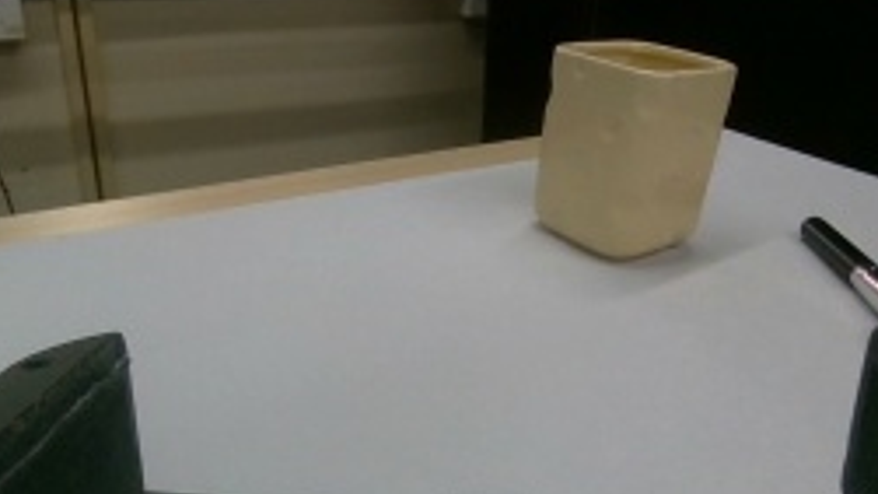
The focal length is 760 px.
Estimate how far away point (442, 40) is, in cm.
188.8
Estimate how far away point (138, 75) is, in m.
1.476
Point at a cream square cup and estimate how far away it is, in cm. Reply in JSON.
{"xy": [641, 92], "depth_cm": 39.0}
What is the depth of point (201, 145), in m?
1.617
